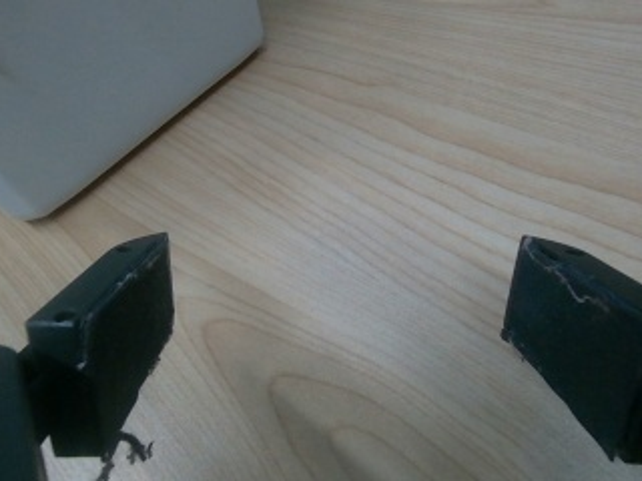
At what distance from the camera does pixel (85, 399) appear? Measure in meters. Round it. The camera is 0.07 m from pixel (85, 399).
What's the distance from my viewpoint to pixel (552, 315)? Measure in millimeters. Roughly 82 mm from the viewpoint.
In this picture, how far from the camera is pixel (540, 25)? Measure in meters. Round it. It's roughly 0.21 m from the lens.
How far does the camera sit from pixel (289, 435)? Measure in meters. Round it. Approximately 0.12 m.
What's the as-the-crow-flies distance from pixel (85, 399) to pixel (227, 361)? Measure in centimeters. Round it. My estimate is 7 cm.
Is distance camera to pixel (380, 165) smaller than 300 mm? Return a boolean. true
